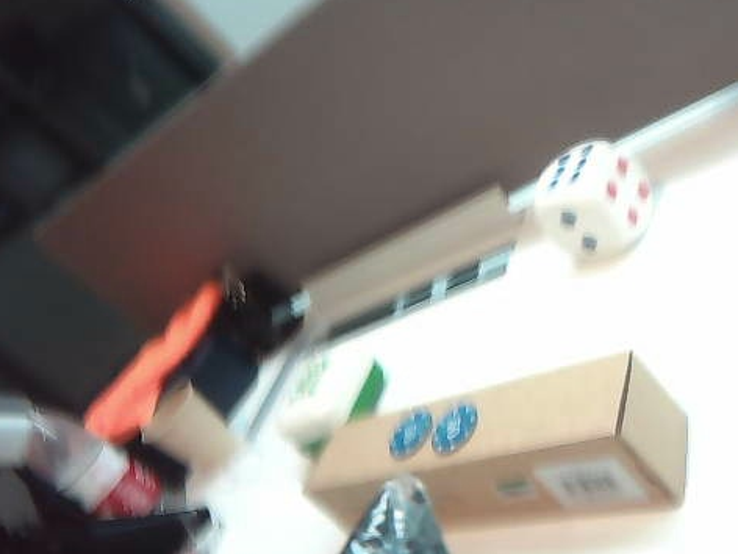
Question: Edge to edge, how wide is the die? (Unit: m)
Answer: 0.105

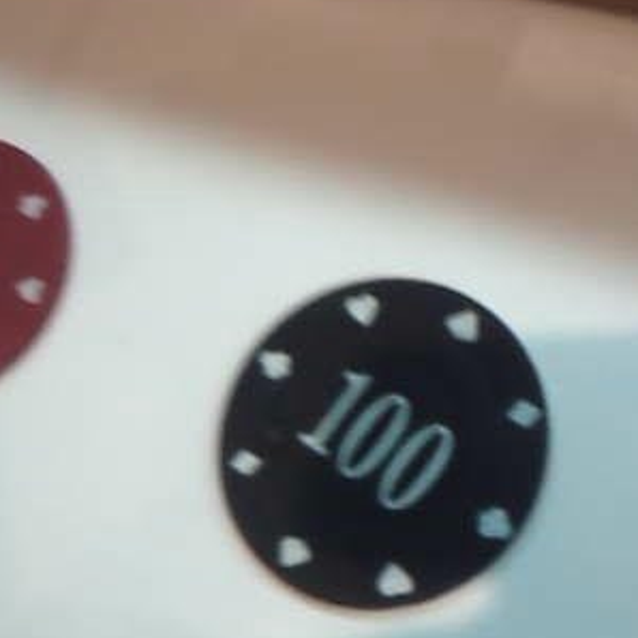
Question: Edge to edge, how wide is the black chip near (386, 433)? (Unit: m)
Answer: 0.038

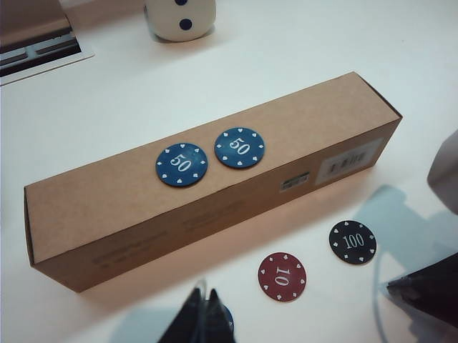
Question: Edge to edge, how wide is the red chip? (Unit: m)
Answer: 0.038

